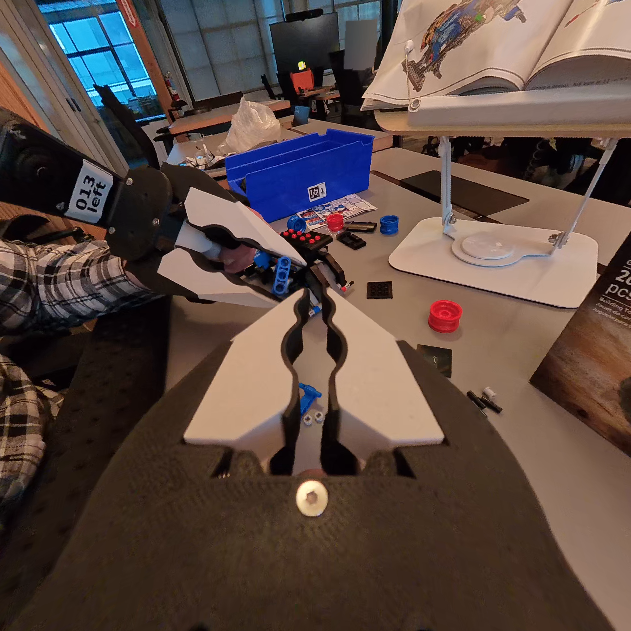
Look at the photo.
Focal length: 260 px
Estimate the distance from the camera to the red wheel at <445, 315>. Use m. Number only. 0.276
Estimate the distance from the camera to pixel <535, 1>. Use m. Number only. 0.213
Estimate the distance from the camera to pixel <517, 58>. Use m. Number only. 0.217
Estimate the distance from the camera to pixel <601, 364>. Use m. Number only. 0.169
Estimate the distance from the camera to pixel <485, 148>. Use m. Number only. 2.032
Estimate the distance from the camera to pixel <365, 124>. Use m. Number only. 2.379
